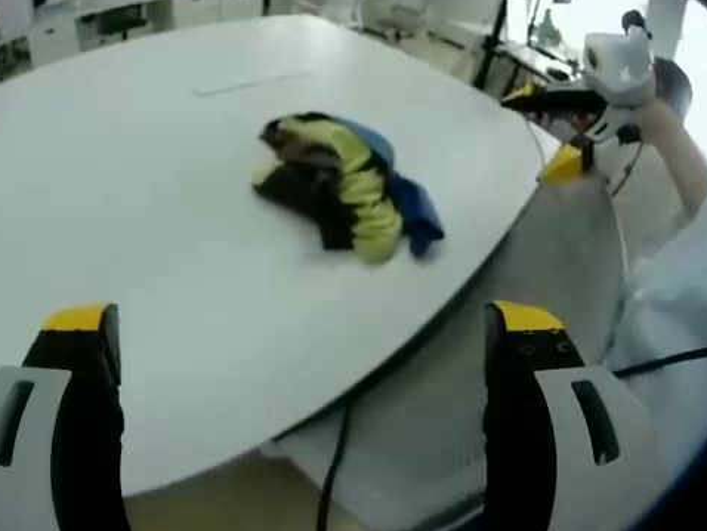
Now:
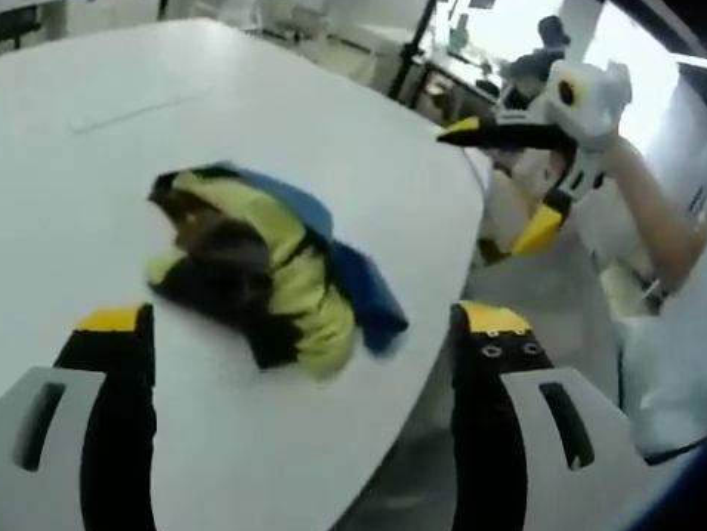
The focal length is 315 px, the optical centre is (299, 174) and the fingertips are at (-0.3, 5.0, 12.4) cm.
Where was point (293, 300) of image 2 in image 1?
[356, 196]
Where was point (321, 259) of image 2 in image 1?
[382, 177]
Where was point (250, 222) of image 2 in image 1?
[332, 144]
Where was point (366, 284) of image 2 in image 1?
[415, 202]
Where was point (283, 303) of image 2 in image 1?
[348, 196]
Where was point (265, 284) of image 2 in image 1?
[335, 174]
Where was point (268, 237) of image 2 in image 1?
[344, 155]
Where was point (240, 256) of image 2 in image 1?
[321, 161]
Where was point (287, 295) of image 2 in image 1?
[352, 192]
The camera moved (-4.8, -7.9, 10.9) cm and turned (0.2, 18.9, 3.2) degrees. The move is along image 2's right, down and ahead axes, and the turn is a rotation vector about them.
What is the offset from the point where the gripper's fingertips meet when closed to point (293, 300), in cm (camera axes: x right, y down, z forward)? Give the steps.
Same point in image 1: (356, 196)
Lens distortion: too large to triangulate
Estimated depth ≈ 24.5 cm
Right of the camera ≈ -0.5 cm
Down from the camera ≈ 10.4 cm
From the fingertips = (right, down, depth) − fingertips = (-0.5, 10.4, 24.5) − (-0.3, 5.0, 12.4) = (-0.2, 5.4, 12.1) cm
Between the fingers? no
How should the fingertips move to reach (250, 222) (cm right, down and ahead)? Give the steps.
Same point in image 1: (332, 144)
Lens distortion: small
Without the rotation = (332, 144) rotated by (-0.2, -18.9, -3.2) degrees = (225, 146)
Shift in y = 146 − 222 = -76 px
Pixels from centre = 146 − 174 = -28 px
Depth = (focal length × move down − pixels from centre × move ahead) ÷ shift = (315 × (-7.9) − (-28) × 10.9) ÷ (-76) = (-2488.5 − (-305.2)) ÷ (-76) = -2183.3 ÷ (-76) = 28.7 cm
Right of the camera = (x − centre x) × depth ÷ focal length = (250 − 299) × 28.7 ÷ 315 = -4.5 cm
Down from the camera = (y − centre y) × depth ÷ focal length = (222 − 174) × 28.7 ÷ 315 = 4.4 cm
From the fingertips = (right, down, depth) − fingertips = (-4.5, 4.4, 28.7) − (-0.3, 5.0, 12.4) = (-4.2, -0.6, 16.3) cm
Between the fingers? no
